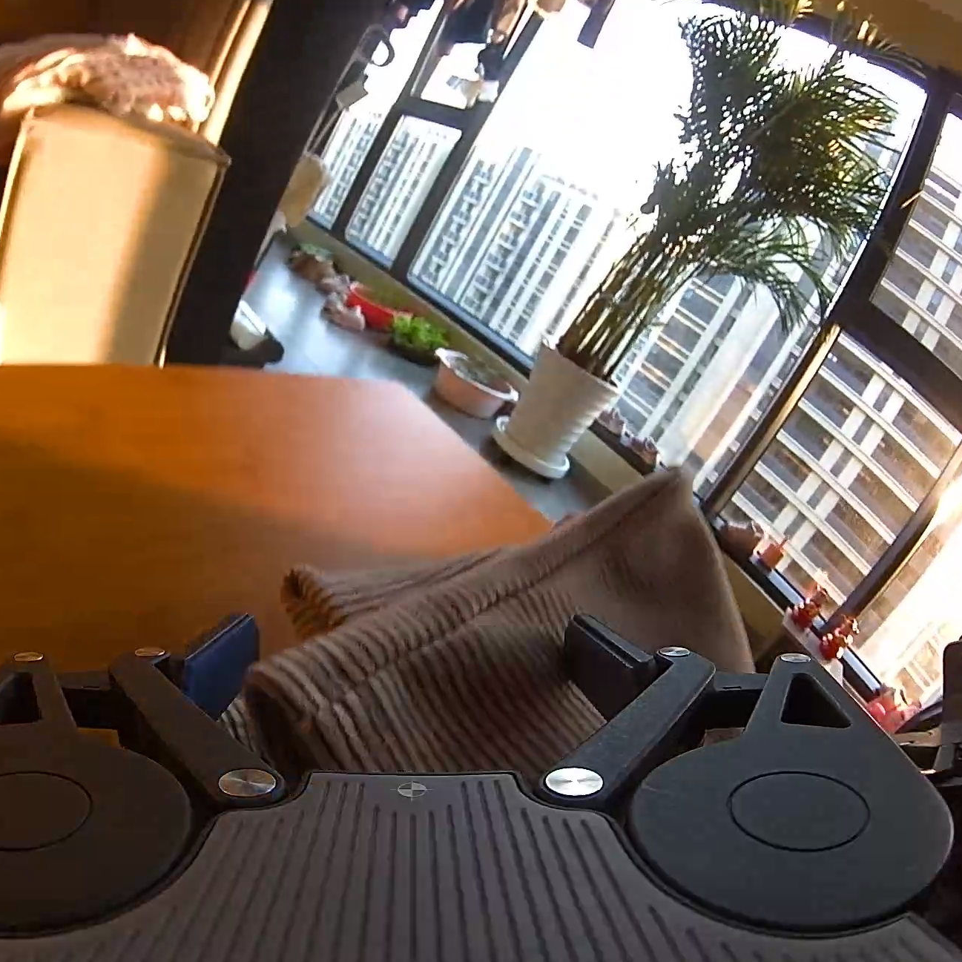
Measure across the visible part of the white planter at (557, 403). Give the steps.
Real span: about 39.0 cm
Edges: (521, 463), (580, 368)
Span in the image = sqrt((580 - 521)^2 + (463 - 368)^2) = 112 px
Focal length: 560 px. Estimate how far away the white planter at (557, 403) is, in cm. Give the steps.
Distance = focal length * real span / span in the image = 560 * 39.0 / 112 = 195.0 cm
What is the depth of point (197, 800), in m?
0.062
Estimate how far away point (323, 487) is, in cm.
31.6
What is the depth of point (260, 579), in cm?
23.6
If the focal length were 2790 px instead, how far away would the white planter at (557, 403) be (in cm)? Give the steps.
Distance = focal length * real span / span in the image = 2790 * 39.0 / 112 = 971.5 cm
